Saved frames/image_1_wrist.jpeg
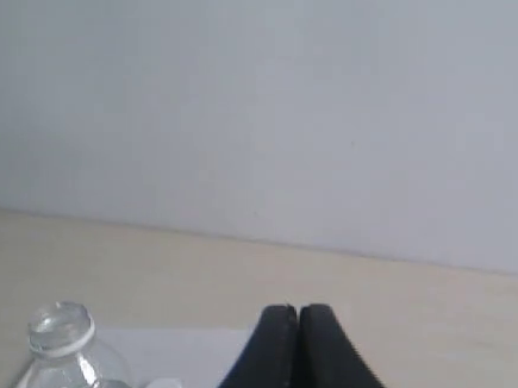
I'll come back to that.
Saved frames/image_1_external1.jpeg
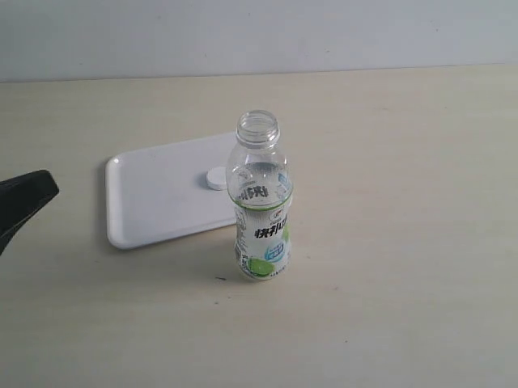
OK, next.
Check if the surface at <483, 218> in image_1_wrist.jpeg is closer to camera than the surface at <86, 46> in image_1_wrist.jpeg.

yep

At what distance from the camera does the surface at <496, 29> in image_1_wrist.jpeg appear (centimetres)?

about 61.6 centimetres

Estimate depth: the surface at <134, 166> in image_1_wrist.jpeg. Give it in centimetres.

about 92.5 centimetres

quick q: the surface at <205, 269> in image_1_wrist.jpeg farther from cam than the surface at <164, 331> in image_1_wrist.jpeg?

yep

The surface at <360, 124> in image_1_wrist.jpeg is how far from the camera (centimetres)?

about 73.8 centimetres

